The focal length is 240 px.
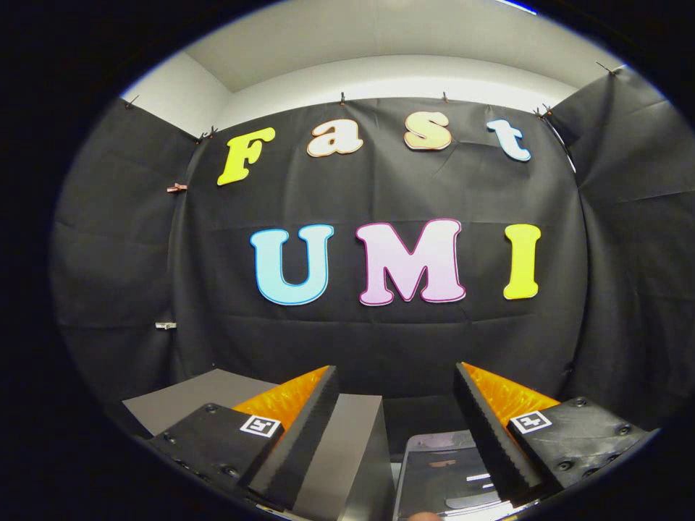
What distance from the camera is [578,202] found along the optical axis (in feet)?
1.993

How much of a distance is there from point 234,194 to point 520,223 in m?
1.174

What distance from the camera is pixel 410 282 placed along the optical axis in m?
0.750

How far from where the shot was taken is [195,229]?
0.980 meters

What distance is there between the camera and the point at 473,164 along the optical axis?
0.741 metres

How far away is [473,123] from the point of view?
2.476 feet

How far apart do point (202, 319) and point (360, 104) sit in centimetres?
132.8

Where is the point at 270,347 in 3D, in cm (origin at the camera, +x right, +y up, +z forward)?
(-31.6, -37.8, 83.8)

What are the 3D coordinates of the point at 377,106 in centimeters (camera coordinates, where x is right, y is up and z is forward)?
(8.7, 79.8, 85.1)

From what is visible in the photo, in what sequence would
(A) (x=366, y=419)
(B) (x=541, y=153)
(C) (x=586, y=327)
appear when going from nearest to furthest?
(A) (x=366, y=419)
(C) (x=586, y=327)
(B) (x=541, y=153)

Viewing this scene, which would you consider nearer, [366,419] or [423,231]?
[366,419]

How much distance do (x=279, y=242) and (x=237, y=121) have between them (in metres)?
0.971

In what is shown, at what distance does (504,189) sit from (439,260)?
41.6cm

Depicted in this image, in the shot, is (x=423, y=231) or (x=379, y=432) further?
(x=423, y=231)

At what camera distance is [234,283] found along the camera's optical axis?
898 millimetres

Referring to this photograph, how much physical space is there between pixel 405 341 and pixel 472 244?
0.444 meters

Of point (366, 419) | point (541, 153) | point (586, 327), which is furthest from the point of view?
point (541, 153)

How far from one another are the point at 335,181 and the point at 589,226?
1057 millimetres

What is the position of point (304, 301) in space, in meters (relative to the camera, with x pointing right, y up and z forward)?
(-0.157, -0.163, 0.825)

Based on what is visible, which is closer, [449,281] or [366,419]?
[366,419]

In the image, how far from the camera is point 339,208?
0.835m

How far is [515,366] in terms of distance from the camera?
616 mm

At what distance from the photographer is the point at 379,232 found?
792 millimetres
